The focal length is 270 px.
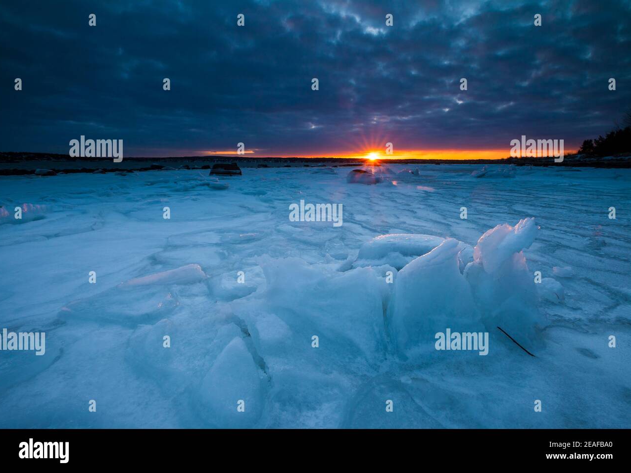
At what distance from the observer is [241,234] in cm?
488

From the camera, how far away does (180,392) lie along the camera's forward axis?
1.44 meters

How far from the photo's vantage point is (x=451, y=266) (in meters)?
1.90

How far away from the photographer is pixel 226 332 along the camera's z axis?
6.15 ft

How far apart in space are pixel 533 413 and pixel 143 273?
3456mm

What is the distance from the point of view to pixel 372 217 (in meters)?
6.29

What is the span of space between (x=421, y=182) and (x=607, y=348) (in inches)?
652

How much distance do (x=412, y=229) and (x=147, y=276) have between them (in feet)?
13.5

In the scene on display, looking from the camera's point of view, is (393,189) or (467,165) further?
(467,165)

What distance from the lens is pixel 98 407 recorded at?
1.35 m

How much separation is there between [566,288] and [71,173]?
93.9 feet

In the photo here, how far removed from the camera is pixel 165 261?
11.1ft

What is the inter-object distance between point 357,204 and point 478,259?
640 cm

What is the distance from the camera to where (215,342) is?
1790 millimetres

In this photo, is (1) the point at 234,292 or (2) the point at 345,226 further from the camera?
(2) the point at 345,226

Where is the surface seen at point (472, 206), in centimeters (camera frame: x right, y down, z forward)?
(455, -88, 788)

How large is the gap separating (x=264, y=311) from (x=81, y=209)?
7.88 m

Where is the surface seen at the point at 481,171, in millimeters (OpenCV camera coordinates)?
(12739, -4968, 20931)

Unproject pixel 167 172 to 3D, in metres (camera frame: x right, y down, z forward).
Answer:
(-12.04, -5.20, 22.07)

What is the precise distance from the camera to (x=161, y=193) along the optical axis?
36.9 ft
